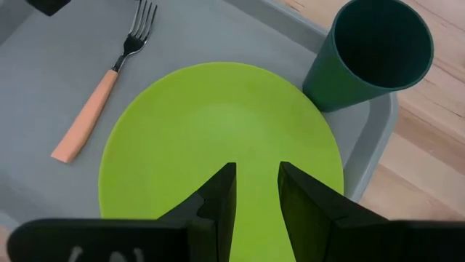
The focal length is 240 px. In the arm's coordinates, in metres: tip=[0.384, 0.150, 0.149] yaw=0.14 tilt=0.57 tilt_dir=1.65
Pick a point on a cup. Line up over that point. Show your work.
Cup: at (373, 60)
Going straight down, the gripper lands at: (239, 178)
Error right in the picture ≈ 0.129 m
Error up in the picture ≈ 0.110 m
Picture right, in the arm's axes = (cos(yaw), sin(yaw)) = (cos(0.14), sin(0.14)) = (0.990, 0.140)
Picture up, in the arm's axes = (-sin(yaw), cos(yaw)) = (-0.140, 0.990)
Move = error right × picture right + error up × picture up = 0.129 × (0.990, 0.140) + 0.110 × (-0.140, 0.990) = (0.112, 0.127) m
Goal = tip + move = (0.384, 0.150) + (0.112, 0.127) = (0.496, 0.277) m
Length of the move = √(0.112² + 0.127²) = 0.169 m
Lined up before the move (within 0.02 m)? 0.169 ≥ 0.02, so no
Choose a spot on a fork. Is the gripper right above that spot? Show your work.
Fork: at (73, 141)
Going straight down, the gripper lands at: (239, 178)
Error right in the picture ≈ -0.172 m
Error up in the picture ≈ 0.036 m
Picture right, in the arm's axes = (cos(yaw), sin(yaw)) = (cos(0.14), sin(0.14)) = (0.990, 0.140)
Picture up, in the arm's axes = (-sin(yaw), cos(yaw)) = (-0.140, 0.990)
Move = error right × picture right + error up × picture up = -0.172 × (0.990, 0.140) + 0.036 × (-0.140, 0.990) = (-0.175, 0.012) m
Goal = tip + move = (0.384, 0.150) + (-0.175, 0.012) = (0.209, 0.162) m
Length of the move = √((-0.175)² + 0.012²) = 0.175 m
Lined up (within 0.02 m)? 0.175 ≥ 0.02, so no
